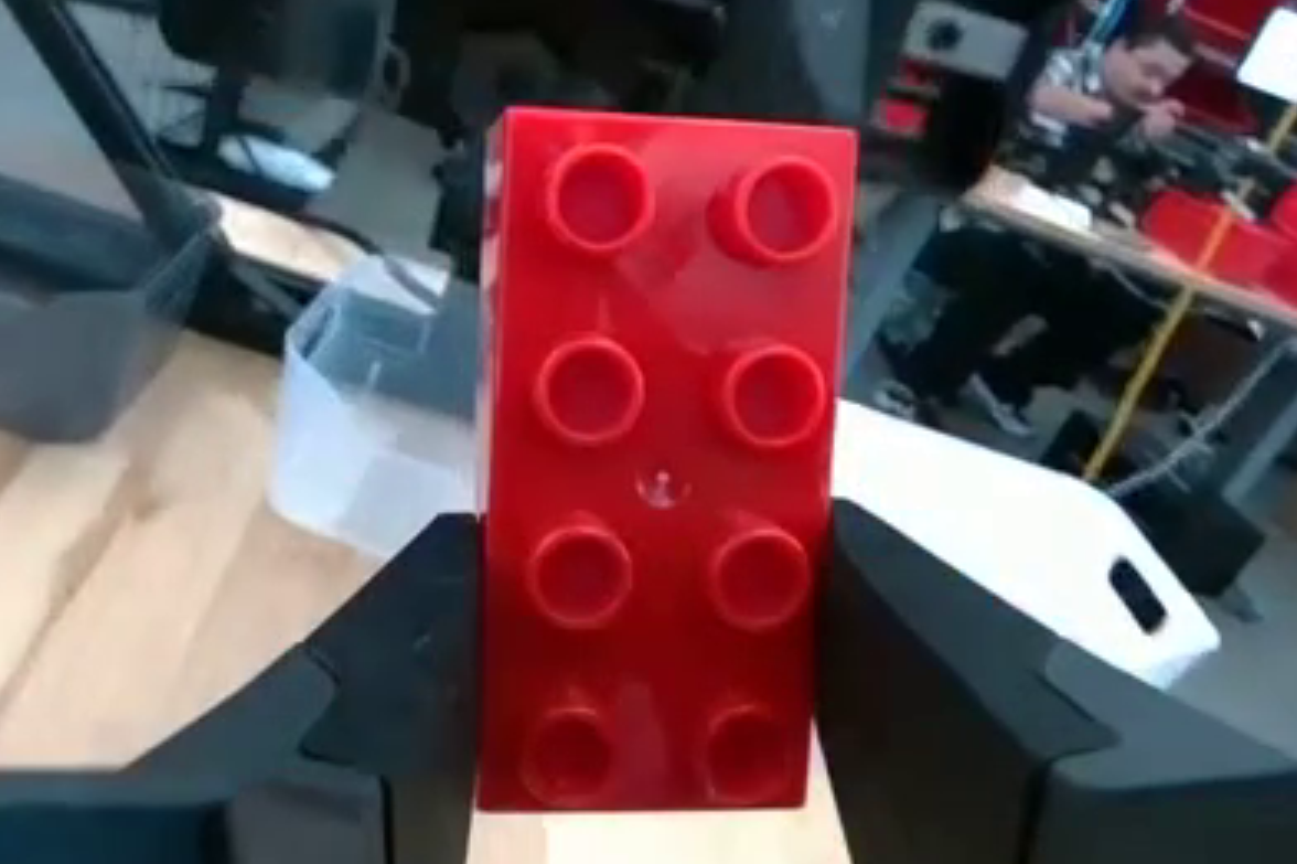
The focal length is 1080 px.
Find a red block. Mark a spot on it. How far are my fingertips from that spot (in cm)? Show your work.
Where the fingertips would meet: at (625, 555), depth ≈ 10.9 cm
Red block: at (666, 220), depth ≈ 9.2 cm
Ahead = object depth − fingertip depth = 9.2 − 10.9 = -1.7 cm
Right of the fingertips ≈ 0.2 cm
Down from the fingertips ≈ -3.1 cm
Distance = √(ahead² + right² + down²) = √((-1.7)² + 0.2² + (-3.1)²) = 3.5 cm
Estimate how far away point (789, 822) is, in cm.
39.5
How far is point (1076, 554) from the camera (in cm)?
55.6
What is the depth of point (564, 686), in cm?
9.4
